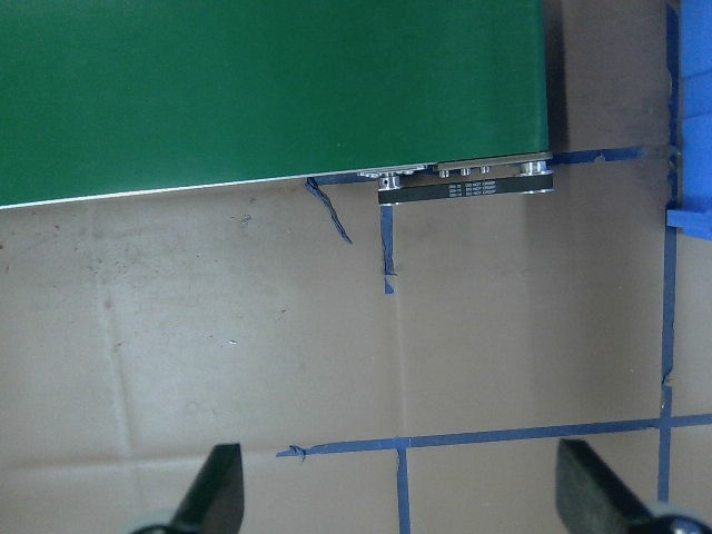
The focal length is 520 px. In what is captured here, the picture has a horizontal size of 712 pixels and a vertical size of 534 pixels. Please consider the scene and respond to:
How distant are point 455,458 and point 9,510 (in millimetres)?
420

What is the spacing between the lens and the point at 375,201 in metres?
0.43

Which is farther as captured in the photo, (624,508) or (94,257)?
(94,257)

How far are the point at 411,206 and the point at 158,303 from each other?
233 mm

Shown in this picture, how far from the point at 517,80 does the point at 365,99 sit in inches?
4.09

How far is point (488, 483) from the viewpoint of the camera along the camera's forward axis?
47.5cm

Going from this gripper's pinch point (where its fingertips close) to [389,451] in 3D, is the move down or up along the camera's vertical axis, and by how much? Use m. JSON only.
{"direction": "down", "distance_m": 0.110}

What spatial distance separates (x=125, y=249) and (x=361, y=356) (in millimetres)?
222

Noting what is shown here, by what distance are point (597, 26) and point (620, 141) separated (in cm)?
9.3

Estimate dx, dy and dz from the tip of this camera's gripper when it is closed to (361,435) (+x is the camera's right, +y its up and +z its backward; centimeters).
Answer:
(-0.9, -9.5, -30.8)

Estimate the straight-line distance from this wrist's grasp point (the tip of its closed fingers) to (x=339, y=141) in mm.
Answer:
243

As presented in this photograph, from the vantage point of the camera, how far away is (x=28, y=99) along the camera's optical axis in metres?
0.35

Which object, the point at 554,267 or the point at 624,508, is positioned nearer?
the point at 624,508

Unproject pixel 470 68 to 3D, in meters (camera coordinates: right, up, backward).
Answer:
(0.075, 0.134, -0.349)

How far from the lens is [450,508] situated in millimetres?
479

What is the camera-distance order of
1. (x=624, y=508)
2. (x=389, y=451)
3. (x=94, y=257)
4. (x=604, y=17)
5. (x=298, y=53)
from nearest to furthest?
(x=624, y=508) → (x=298, y=53) → (x=604, y=17) → (x=94, y=257) → (x=389, y=451)

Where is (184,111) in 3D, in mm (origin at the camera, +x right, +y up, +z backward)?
(-119, 106, -353)

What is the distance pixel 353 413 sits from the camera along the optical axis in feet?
1.52

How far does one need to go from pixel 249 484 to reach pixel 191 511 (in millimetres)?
399

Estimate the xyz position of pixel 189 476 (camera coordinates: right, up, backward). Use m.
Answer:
(-0.155, -0.193, -0.475)

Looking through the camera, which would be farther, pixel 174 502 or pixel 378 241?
pixel 174 502

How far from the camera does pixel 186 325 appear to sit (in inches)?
17.78

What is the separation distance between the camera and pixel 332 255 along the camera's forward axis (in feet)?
1.45

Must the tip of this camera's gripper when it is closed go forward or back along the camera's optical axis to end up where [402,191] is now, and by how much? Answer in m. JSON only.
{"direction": "forward", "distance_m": 0.224}

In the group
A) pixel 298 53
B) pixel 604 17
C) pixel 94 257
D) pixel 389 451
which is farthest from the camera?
pixel 389 451

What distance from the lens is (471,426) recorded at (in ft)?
1.53

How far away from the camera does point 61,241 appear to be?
44.0cm
